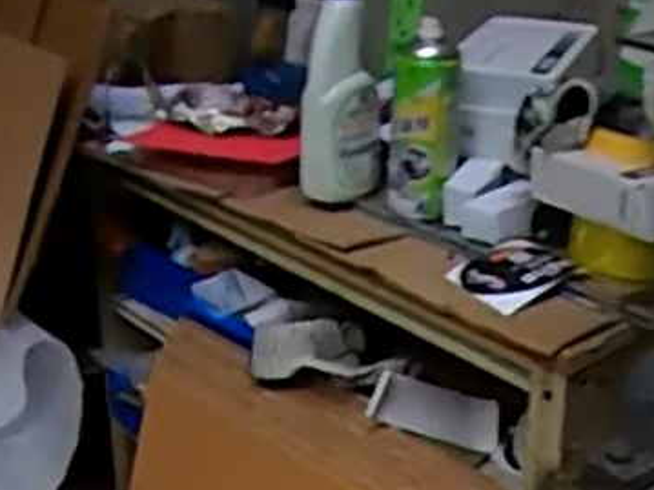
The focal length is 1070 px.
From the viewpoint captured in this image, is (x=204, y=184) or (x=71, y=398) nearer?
(x=204, y=184)

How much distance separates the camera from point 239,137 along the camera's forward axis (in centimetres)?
127.9

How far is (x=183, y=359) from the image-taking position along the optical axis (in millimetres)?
1178

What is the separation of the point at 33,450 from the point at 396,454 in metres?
0.505

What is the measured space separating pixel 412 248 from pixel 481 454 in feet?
0.746

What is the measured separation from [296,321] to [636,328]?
388 millimetres

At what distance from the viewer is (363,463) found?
3.171 ft

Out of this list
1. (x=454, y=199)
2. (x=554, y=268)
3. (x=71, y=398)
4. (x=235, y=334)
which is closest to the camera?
(x=554, y=268)

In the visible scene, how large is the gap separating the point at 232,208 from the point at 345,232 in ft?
0.495

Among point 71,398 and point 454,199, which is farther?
point 71,398

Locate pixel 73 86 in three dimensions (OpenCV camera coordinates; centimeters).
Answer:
(-30.6, -19.2, 131.1)

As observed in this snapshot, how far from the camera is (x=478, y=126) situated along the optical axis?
1052 mm

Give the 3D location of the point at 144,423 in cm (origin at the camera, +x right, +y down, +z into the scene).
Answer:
(-21.3, 20.9, 126.8)

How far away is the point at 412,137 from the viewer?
1.016 meters

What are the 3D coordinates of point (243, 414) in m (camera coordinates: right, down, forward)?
(-0.082, 0.165, 1.054)

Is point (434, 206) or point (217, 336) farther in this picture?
point (217, 336)

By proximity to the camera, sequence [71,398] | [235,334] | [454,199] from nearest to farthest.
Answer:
[454,199] < [235,334] < [71,398]

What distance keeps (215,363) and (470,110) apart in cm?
37.9

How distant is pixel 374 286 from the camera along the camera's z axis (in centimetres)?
99.7

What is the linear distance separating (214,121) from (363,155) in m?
0.323

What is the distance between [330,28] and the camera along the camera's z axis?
3.418 feet

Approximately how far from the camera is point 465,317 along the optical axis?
0.884 metres

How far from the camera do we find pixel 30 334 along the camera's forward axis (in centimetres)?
127.8
